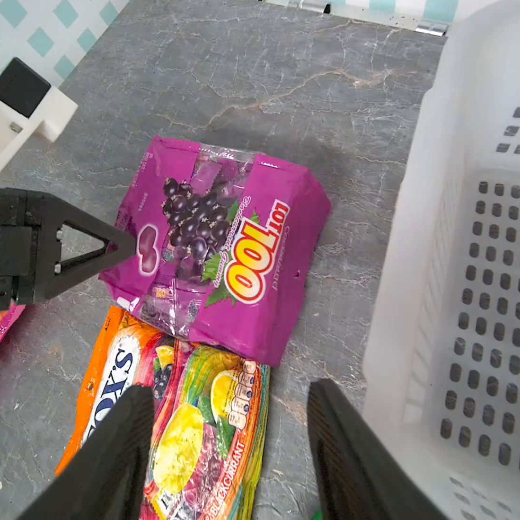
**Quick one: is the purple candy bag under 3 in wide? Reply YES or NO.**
NO.

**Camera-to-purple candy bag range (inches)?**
9.5 in.

